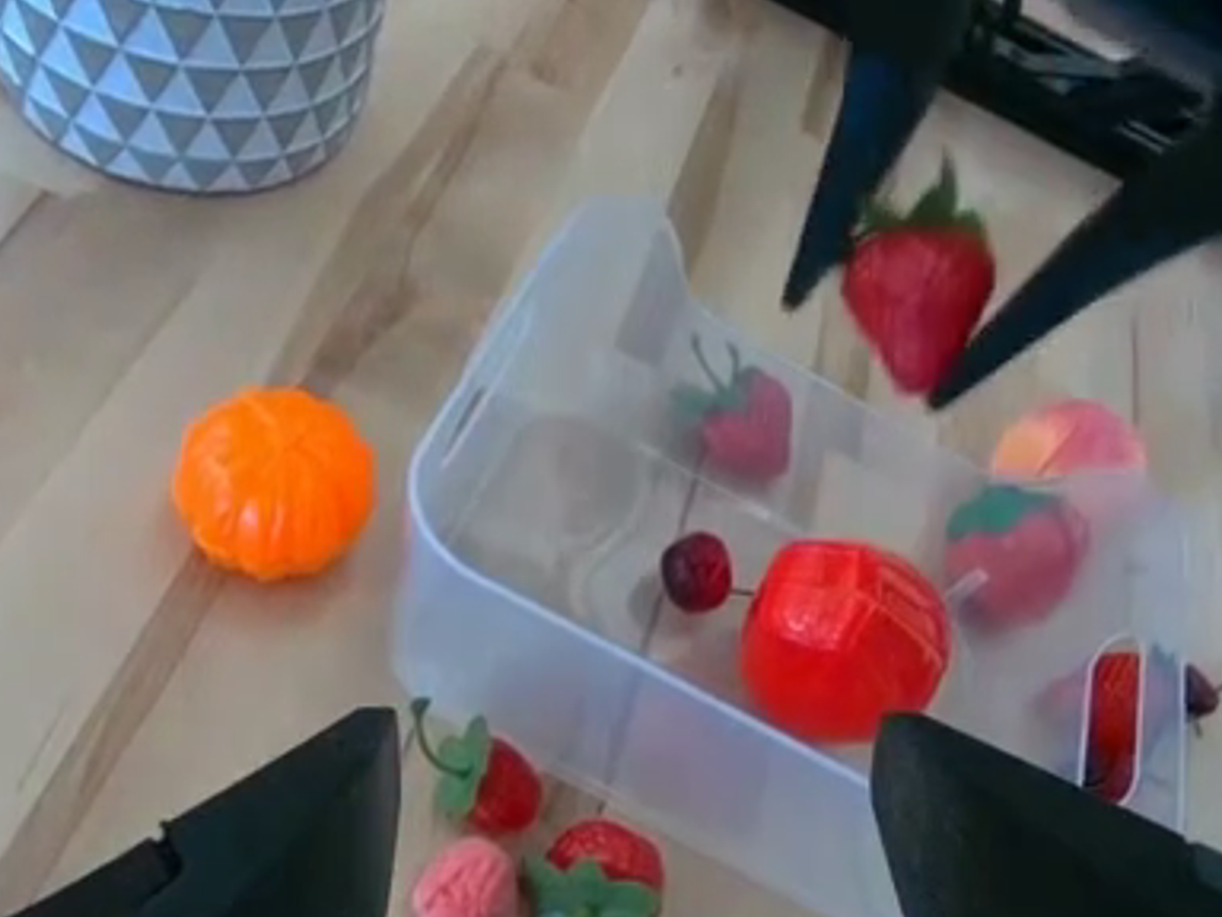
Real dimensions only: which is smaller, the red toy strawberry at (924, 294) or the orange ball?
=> The red toy strawberry
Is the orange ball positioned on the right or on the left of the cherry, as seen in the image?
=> Left
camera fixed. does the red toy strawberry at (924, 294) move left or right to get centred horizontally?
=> Left
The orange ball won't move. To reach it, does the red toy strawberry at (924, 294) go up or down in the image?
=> Down
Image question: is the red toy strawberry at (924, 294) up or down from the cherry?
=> Up
